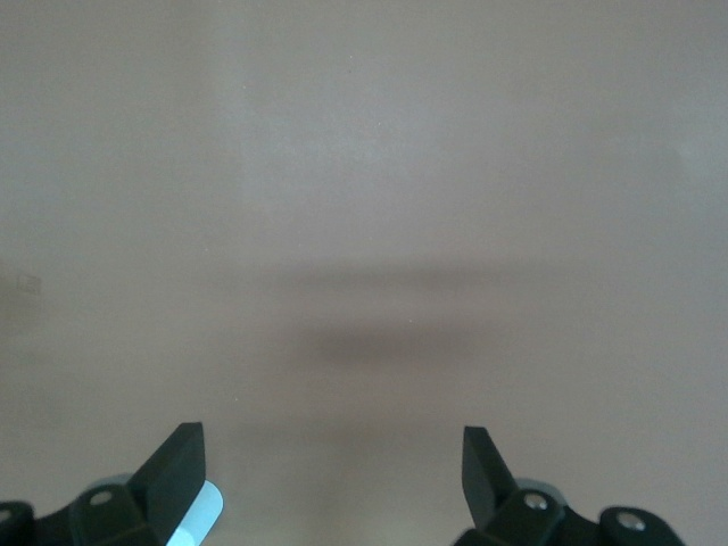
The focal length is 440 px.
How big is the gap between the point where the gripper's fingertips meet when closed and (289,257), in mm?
412

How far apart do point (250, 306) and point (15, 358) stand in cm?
32.4

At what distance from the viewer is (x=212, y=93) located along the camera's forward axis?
1.716ft

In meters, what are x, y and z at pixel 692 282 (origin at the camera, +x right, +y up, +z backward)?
(0.423, -0.010, -0.566)

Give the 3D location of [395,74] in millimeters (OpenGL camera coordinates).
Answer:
(34, 238, -521)

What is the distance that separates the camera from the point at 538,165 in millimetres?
539

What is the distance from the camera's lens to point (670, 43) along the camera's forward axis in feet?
1.693

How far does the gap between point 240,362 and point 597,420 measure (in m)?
0.491

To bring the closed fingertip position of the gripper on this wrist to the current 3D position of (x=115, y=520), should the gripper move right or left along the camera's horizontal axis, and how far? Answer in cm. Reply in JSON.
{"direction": "left", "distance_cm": 4.6}

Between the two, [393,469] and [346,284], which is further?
[393,469]

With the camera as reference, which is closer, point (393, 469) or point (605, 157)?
point (605, 157)

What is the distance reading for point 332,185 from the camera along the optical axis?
543mm

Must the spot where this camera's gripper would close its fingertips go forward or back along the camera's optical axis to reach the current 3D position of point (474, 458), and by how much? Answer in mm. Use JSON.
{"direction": "back", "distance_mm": 34}

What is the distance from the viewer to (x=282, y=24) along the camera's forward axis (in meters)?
0.510

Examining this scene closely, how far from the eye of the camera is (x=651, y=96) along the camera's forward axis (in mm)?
526

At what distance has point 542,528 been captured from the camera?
96 mm

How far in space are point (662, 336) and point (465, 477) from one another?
565mm

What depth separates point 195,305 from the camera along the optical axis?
0.568 metres

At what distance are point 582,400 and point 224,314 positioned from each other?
0.493m

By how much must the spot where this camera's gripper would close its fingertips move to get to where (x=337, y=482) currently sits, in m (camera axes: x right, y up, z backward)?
(-0.031, -0.231, -0.449)

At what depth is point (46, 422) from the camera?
23.40 inches

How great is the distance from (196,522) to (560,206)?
59.8cm

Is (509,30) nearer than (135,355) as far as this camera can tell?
Yes

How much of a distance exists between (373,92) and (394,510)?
560mm

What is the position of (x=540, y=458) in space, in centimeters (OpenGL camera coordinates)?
(24.2, -25.6, -60.7)
